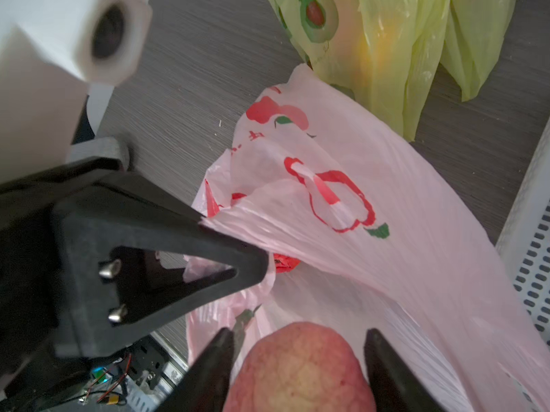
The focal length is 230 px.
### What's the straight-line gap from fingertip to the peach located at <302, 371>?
Close to 2.1 centimeters.

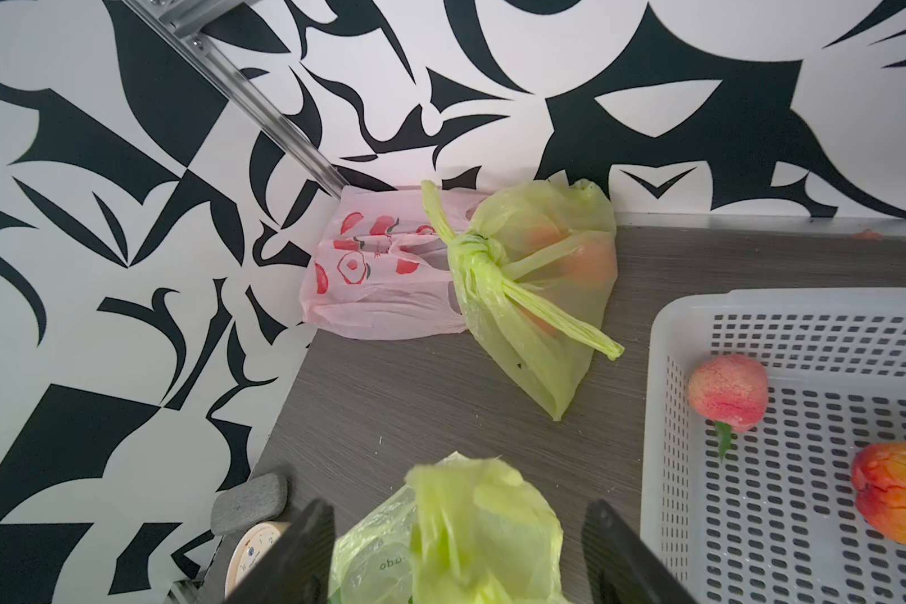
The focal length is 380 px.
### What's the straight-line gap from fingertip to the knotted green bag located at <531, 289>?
Close to 30.9 centimeters.

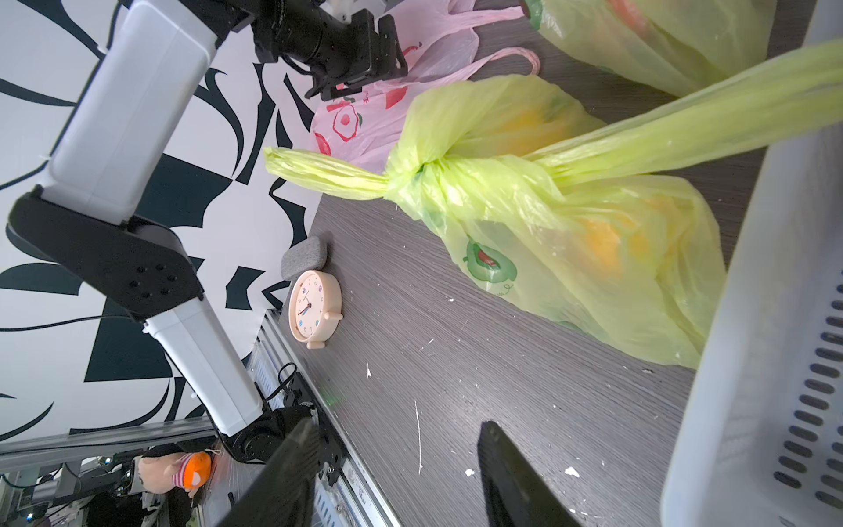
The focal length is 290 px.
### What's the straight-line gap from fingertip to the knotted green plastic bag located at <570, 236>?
Close to 12.3 centimeters.

